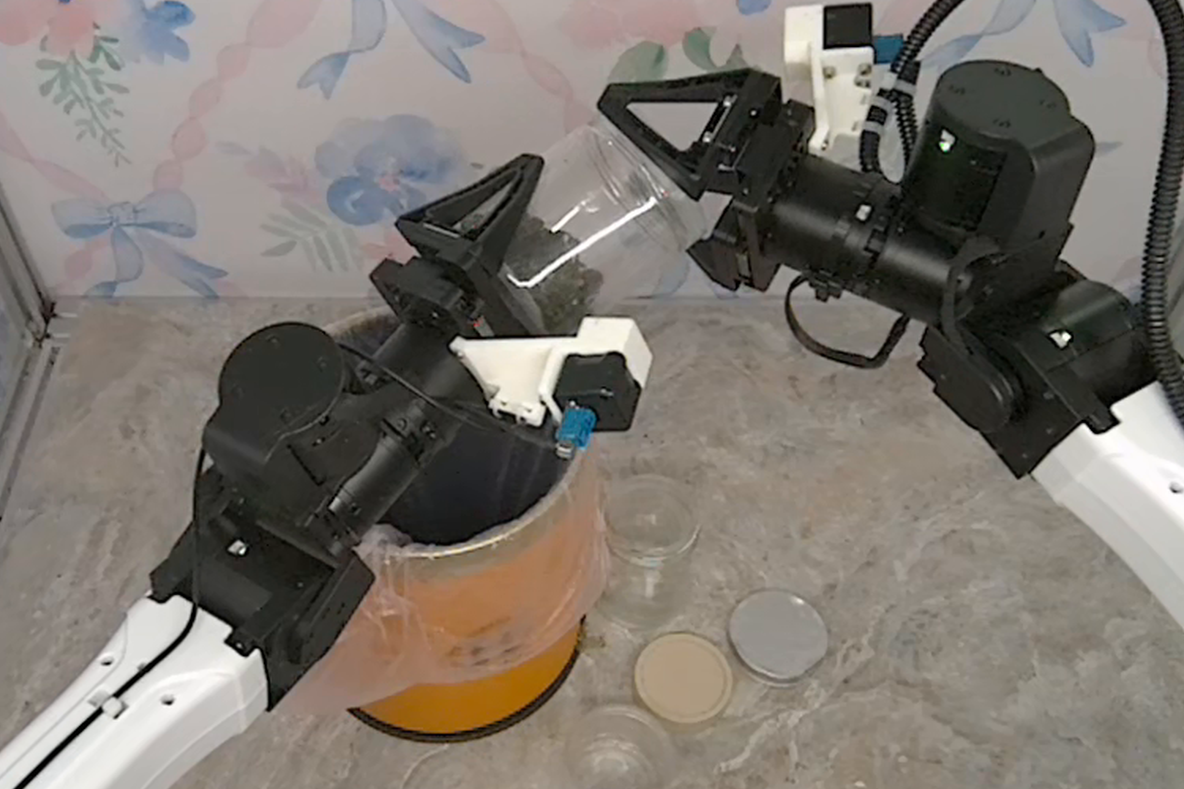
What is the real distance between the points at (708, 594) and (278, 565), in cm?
55.4
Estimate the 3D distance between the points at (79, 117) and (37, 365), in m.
0.276
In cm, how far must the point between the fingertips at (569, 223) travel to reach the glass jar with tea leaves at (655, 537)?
36.1
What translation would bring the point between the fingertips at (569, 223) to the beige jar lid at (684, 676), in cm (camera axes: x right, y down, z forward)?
10.4, 31.2, 32.2
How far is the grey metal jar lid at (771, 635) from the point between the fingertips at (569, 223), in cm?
49.0
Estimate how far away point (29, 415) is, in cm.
117.2
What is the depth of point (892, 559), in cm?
104.7
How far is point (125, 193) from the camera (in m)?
1.157
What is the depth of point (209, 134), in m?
1.110
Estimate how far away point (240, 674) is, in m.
0.511
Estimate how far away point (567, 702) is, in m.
0.954
